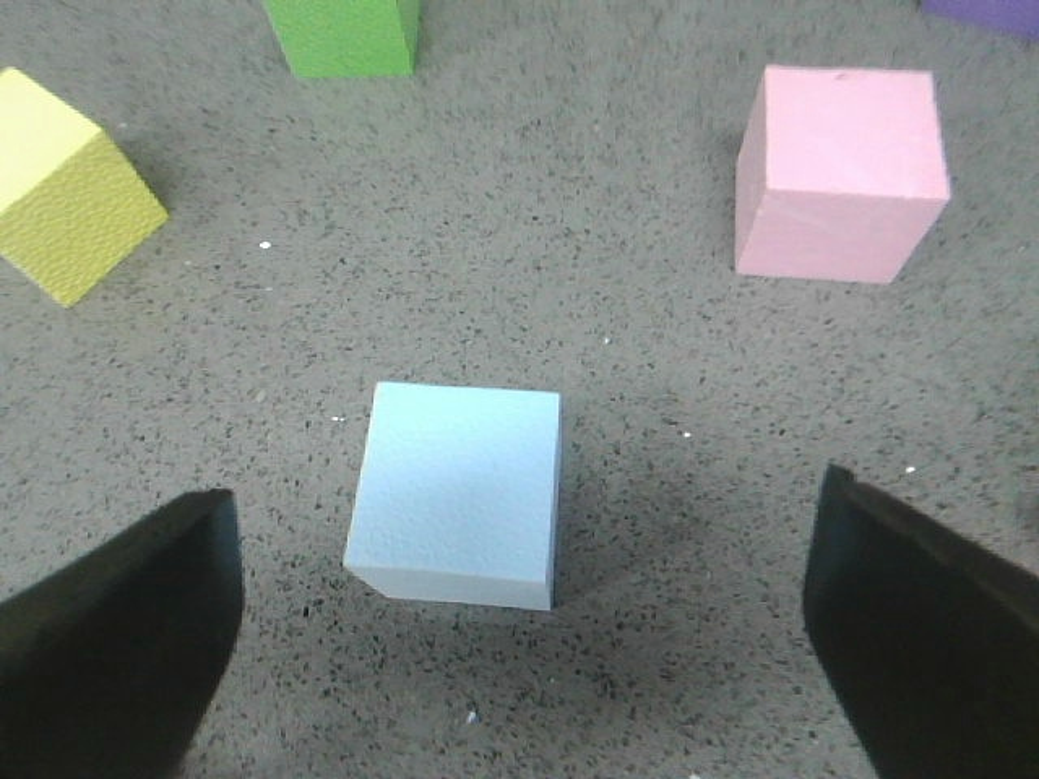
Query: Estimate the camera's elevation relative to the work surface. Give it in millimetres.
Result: It's 293mm up.
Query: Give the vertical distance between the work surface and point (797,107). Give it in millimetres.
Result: It's 59mm up.
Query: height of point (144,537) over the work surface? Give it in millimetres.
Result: It's 213mm up.
